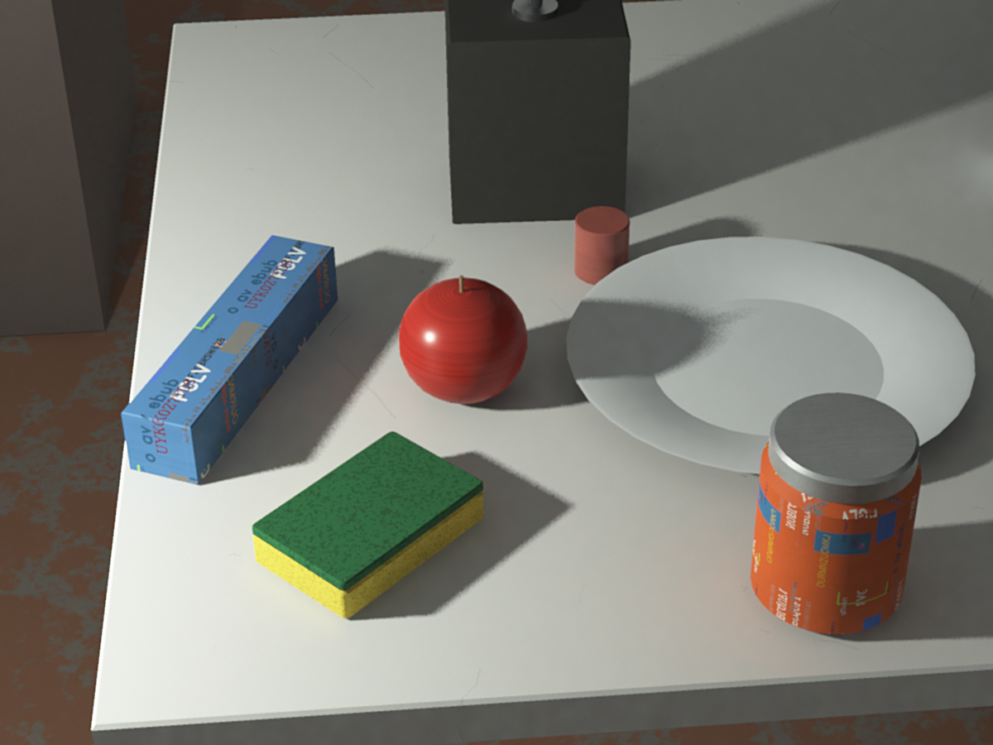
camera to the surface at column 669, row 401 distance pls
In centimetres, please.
110.7 cm
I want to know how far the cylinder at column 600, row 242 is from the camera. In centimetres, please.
119.3 cm
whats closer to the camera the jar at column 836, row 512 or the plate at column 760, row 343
The jar
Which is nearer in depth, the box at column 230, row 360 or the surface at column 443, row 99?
The box at column 230, row 360
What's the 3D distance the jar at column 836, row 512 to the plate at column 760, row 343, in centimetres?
25.9 cm
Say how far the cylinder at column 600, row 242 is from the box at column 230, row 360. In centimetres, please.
25.2 cm
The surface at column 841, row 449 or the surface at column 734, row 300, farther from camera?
The surface at column 734, row 300
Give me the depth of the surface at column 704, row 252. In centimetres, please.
121.5 cm
